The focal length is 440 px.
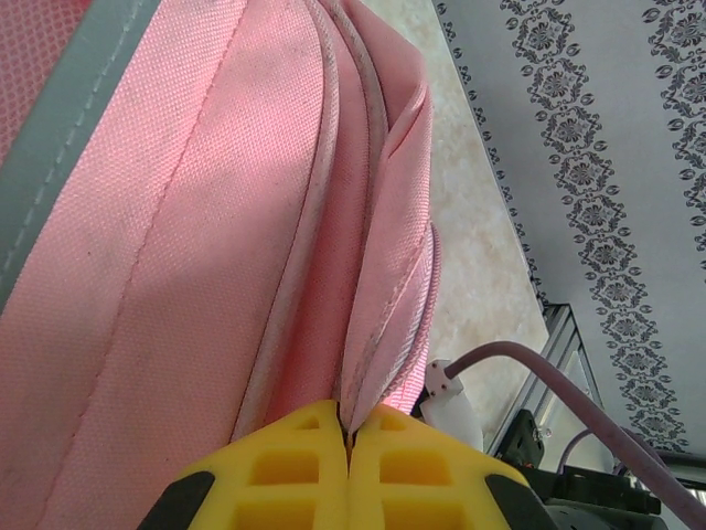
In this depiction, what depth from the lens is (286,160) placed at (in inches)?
4.95

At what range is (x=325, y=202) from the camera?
121mm

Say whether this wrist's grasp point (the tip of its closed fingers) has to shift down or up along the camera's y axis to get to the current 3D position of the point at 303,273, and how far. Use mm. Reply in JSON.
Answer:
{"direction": "up", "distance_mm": 33}

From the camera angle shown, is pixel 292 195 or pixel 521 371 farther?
pixel 521 371

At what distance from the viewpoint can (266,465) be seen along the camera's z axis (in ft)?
0.232

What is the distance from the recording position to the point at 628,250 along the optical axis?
0.572m

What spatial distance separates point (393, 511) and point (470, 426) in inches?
9.43

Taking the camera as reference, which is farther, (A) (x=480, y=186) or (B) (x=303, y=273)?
(A) (x=480, y=186)

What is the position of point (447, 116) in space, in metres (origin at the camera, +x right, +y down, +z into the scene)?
(0.114, -0.171, 0.487)

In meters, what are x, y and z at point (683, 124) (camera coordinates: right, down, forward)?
(0.374, -0.160, 0.476)

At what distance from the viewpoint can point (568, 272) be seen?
0.637m

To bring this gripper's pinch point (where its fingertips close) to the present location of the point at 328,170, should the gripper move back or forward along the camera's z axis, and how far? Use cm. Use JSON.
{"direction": "forward", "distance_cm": 2.8}

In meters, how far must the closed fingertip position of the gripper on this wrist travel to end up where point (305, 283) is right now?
0.042

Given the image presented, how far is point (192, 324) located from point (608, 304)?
66.1cm

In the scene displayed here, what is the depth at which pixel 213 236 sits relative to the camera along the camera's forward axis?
0.119m

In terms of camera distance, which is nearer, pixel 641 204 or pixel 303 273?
pixel 303 273

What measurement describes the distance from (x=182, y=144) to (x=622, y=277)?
641 mm

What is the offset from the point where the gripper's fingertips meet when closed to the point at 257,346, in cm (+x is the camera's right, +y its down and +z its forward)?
(-2.5, -1.3, 2.6)

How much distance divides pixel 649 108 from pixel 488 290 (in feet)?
0.901

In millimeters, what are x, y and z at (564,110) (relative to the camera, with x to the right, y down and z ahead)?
(275, -198, 541)

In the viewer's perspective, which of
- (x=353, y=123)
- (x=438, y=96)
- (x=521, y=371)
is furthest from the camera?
(x=521, y=371)

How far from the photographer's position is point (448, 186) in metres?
0.471

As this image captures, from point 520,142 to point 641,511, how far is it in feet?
1.453

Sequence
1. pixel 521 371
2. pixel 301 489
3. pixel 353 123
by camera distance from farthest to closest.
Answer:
pixel 521 371, pixel 353 123, pixel 301 489

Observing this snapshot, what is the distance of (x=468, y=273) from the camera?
0.480m

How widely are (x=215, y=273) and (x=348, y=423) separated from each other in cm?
5.9

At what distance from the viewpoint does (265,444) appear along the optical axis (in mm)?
72
